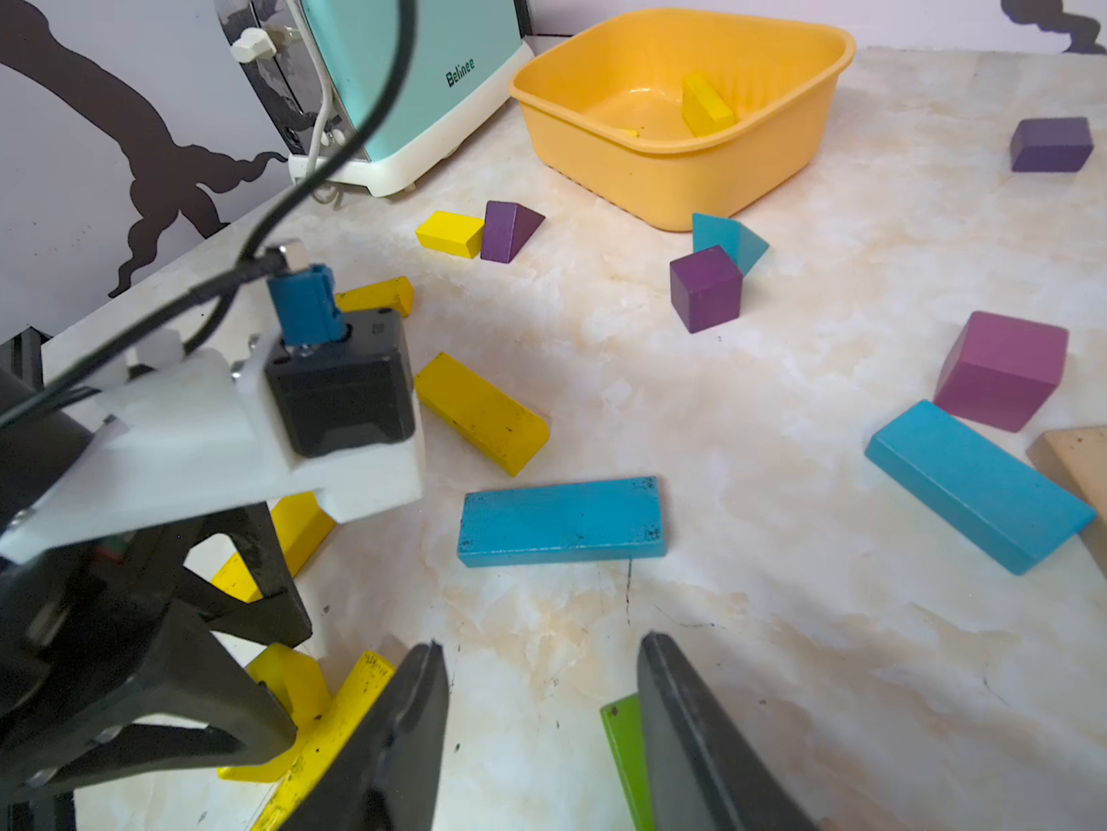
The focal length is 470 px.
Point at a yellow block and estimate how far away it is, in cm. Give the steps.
Position in the image: (468, 403)
Opposite edges: (461, 434), (497, 389)
Apparent size = sqrt((497 - 461)^2 + (434 - 389)^2) = 58 px
Physical size ≈ 3.1 cm
Depth = focal length * physical size / apparent size = 470 * 3.1 / 58 = 25.1 cm
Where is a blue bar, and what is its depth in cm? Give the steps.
Position in the image: (574, 522)
Opposite edges: (460, 534), (661, 516)
Apparent size = sqrt((661 - 460)^2 + (534 - 516)^2) = 202 px
Physical size ≈ 9.0 cm
Depth = focal length * physical size / apparent size = 470 * 9.0 / 202 = 20.9 cm
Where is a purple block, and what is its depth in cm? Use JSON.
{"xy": [999, 377], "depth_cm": 18.3}
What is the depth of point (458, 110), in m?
0.476
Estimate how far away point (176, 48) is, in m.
0.497
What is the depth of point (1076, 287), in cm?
22.9
